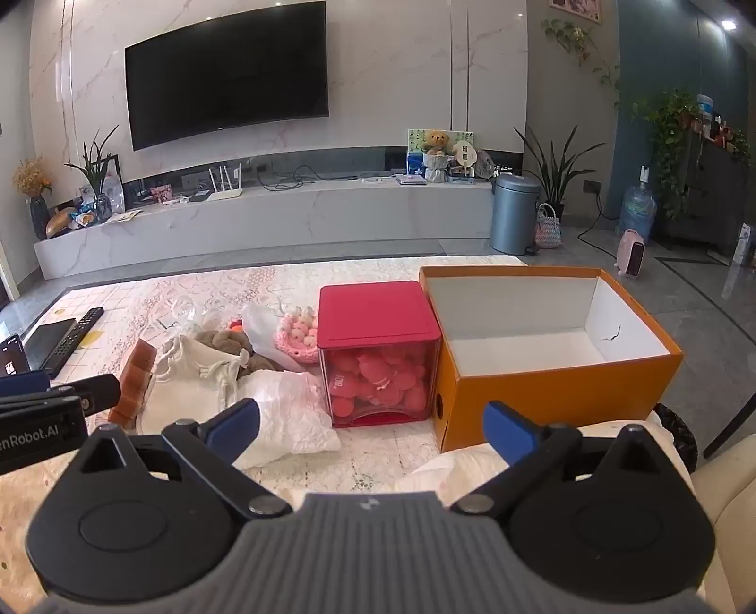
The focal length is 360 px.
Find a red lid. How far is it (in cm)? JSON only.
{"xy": [387, 312], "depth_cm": 35.5}
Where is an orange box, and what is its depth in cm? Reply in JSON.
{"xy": [560, 344], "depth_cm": 48.2}
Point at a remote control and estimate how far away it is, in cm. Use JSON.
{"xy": [85, 329], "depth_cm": 54.7}
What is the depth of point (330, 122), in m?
1.73
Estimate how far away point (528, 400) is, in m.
0.29
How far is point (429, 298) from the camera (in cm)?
39.3
